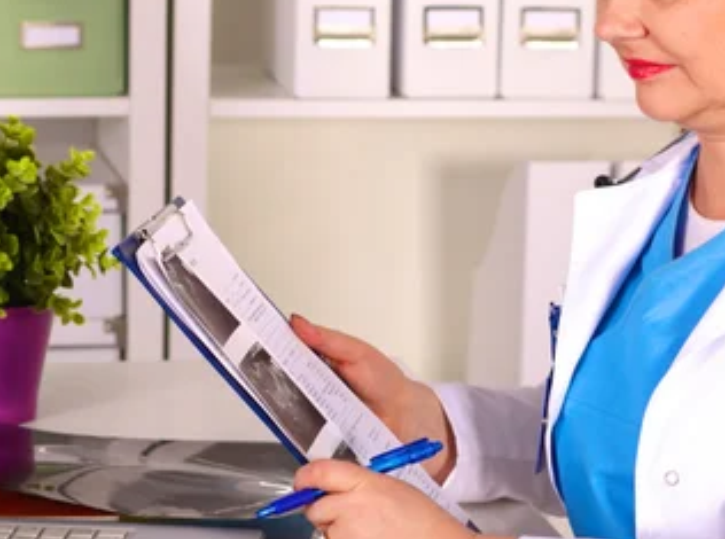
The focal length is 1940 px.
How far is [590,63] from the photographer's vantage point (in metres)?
2.74

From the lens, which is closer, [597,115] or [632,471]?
[632,471]

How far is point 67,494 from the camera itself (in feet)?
5.01

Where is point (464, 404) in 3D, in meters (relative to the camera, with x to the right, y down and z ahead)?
(0.09, 0.12, 1.72)

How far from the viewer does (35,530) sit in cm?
145

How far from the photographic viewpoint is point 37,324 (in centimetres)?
178

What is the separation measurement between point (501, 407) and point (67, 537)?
463mm

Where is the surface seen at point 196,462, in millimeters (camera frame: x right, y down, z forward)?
(-140, 162, 1629)

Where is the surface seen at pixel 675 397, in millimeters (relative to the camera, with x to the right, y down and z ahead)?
(237, 97, 1484)

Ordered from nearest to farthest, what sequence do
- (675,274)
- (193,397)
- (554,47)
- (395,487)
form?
(395,487) < (675,274) < (193,397) < (554,47)

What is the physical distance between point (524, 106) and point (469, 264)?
0.49 m

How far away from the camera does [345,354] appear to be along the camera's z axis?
65.1 inches

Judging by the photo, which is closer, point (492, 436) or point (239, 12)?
point (492, 436)

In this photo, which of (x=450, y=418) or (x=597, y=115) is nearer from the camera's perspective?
(x=450, y=418)

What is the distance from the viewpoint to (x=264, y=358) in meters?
1.39

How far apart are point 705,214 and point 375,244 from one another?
150 cm

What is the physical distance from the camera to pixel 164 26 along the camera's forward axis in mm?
2644

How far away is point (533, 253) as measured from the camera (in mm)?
2909

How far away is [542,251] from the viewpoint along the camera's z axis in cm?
291

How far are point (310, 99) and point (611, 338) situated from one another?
3.68ft

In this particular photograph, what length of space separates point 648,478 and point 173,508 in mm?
365

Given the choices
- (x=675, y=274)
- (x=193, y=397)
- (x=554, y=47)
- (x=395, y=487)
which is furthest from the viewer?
(x=554, y=47)

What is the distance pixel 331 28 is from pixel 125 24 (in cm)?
28
